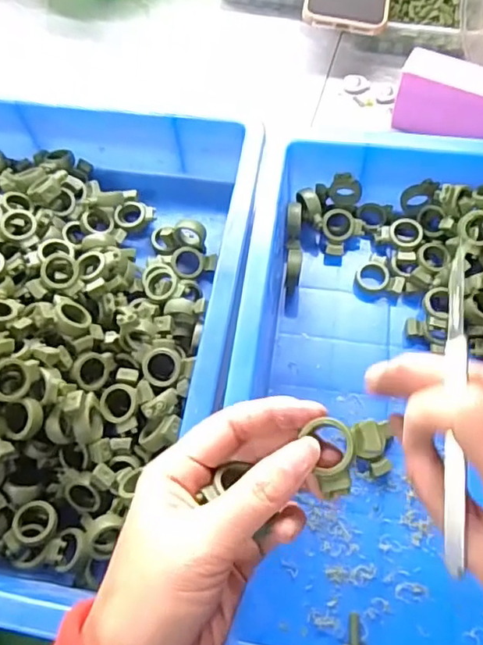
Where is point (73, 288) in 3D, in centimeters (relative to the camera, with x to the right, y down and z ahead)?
(-12.1, -2.5, 40.1)

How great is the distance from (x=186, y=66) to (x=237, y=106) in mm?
75

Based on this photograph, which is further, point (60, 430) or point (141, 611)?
point (60, 430)

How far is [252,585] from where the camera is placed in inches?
14.67

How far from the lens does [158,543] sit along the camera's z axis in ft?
0.81

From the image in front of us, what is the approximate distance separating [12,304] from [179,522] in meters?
0.21

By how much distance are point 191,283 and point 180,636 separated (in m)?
0.26

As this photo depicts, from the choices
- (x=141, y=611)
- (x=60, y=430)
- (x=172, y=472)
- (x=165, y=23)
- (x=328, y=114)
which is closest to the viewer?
(x=141, y=611)

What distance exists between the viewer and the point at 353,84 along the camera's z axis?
1.763ft

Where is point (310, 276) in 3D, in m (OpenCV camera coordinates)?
(0.057, -0.038, 0.460)

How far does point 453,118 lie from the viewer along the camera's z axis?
0.47 meters

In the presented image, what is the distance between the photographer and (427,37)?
1.737 feet

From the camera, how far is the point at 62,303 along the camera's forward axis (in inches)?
15.46

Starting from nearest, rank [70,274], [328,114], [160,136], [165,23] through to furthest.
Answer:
[70,274] < [160,136] < [328,114] < [165,23]

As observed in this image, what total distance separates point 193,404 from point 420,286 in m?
0.20

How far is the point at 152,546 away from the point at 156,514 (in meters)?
0.01

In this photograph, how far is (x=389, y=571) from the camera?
1.213ft

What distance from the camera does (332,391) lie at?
0.41m

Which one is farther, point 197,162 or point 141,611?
point 197,162

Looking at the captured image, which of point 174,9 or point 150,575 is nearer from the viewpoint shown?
point 150,575

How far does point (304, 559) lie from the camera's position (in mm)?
373

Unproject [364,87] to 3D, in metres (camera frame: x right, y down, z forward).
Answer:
(0.122, -0.234, 0.538)
